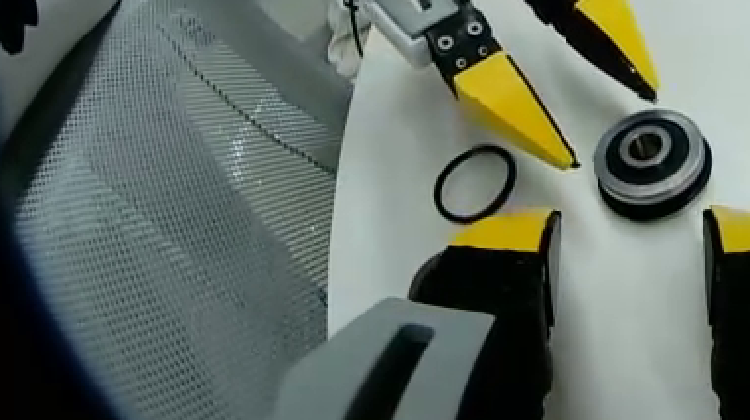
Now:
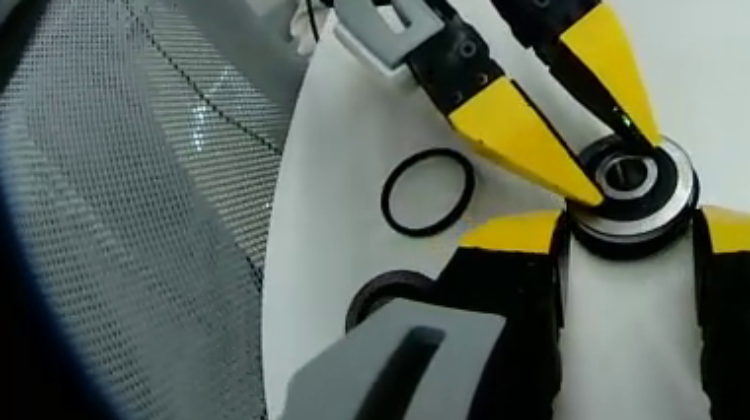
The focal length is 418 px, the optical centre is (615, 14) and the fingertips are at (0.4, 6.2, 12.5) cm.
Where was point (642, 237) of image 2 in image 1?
[658, 198]
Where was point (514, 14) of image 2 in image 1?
out of view
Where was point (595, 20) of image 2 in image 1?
out of view
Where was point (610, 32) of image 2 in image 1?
[616, 3]
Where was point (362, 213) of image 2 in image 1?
[416, 206]
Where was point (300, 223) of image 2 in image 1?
[362, 217]
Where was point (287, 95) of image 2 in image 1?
[336, 115]
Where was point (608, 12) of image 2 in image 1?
out of view
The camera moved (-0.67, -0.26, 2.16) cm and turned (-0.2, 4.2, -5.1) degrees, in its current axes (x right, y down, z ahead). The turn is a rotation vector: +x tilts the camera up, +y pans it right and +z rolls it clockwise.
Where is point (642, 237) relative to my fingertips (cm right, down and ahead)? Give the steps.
In image 1: (658, 198)
Lens distortion: too large to triangulate
Estimated depth ≈ 10.8 cm
Right of the camera ≈ 0.8 cm
Down from the camera ≈ 6.5 cm
From the fingertips = (right, down, depth) - fingertips = (0.8, 6.5, 10.8) - (0.4, 6.2, 12.5) = (0.4, 0.3, -1.7) cm
Between the fingers? yes
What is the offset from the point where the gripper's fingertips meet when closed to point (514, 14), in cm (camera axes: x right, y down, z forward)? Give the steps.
In image 1: out of view, so can't triangulate
Estimated depth ≈ 13.7 cm
Right of the camera = (x - centre x) * depth / focal length = (514 - 615) * 13.7 / 418 = -3.3 cm
Down from the camera = (y - centre y) * depth / focal length = (14 - 14) * 13.7 / 418 = 0.0 cm
From the fingertips = (right, down, depth) - fingertips = (-3.3, 0.0, 13.7) - (0.4, 6.2, 12.5) = (-3.7, -6.2, 1.2) cm
Between the fingers? no
